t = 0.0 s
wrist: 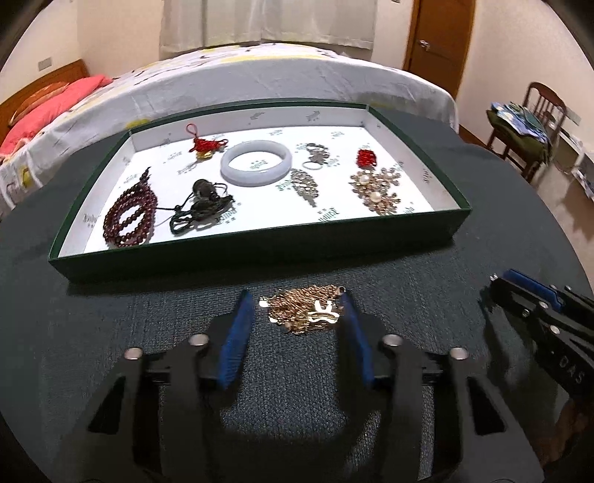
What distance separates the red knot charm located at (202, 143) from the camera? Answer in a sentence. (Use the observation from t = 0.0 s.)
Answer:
Relative to the camera, the red knot charm located at (202, 143) sits at a depth of 208mm.
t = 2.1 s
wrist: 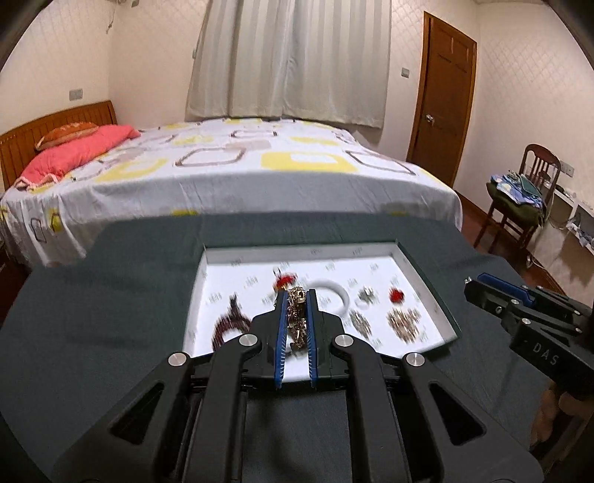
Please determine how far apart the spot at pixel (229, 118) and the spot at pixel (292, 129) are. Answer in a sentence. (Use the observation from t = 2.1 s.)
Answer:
The vector from the spot at pixel (229, 118) to the spot at pixel (292, 129) has a length of 660mm.
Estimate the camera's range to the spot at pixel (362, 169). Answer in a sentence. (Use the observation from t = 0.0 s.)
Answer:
Seen from the camera, the spot at pixel (362, 169) lies at a depth of 217mm.
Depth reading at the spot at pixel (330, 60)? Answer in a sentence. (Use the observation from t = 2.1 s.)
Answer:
The z-distance from the camera to the spot at pixel (330, 60) is 1385mm.
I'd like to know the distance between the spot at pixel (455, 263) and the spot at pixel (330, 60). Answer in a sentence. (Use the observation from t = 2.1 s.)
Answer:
The distance from the spot at pixel (455, 263) to the spot at pixel (330, 60) is 1775mm.
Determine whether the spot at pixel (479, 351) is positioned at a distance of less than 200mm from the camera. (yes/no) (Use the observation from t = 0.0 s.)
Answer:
yes
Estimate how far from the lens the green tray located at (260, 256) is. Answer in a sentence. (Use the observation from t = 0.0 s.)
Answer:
In camera coordinates, the green tray located at (260, 256) has a depth of 131mm.
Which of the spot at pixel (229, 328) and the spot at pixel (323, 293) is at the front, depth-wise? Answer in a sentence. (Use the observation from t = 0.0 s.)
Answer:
When the spot at pixel (229, 328) and the spot at pixel (323, 293) are compared by distance to the camera, the closer is the spot at pixel (229, 328).
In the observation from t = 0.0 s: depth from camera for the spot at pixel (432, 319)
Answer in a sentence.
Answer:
In camera coordinates, the spot at pixel (432, 319) has a depth of 122mm.
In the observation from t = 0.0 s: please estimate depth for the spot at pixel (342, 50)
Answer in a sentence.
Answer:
The spot at pixel (342, 50) is at a depth of 1341mm.
